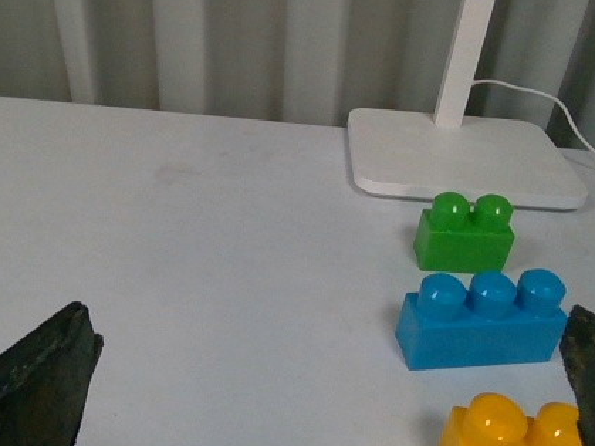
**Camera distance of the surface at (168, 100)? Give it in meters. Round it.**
0.69 m

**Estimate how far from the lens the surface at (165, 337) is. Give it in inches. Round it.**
15 in

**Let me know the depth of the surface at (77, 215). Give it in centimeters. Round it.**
47 cm

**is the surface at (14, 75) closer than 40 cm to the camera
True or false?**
false

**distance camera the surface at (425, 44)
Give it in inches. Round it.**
26 in

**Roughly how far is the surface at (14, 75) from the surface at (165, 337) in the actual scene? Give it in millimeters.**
511 mm

